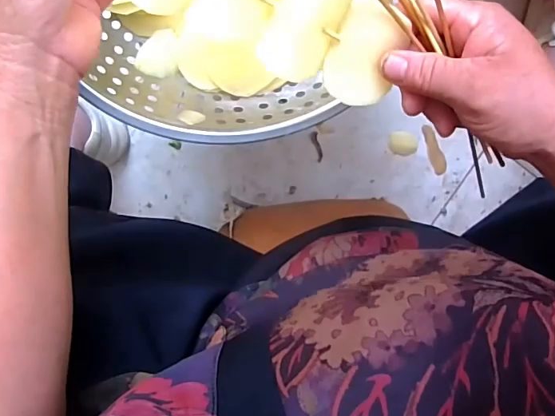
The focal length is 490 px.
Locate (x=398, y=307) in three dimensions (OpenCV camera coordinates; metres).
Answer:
(0.056, 0.047, 0.221)

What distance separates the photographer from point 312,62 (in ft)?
0.883

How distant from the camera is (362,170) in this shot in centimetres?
71.8

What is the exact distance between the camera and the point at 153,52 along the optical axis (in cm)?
39.6

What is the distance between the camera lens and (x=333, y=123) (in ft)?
2.264

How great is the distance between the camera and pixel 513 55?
222mm

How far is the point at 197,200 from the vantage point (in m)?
0.726

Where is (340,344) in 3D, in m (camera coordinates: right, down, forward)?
(0.028, 0.062, 0.216)

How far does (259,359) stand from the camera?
0.762 feet

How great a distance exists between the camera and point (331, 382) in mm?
200

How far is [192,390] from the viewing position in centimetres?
21.5
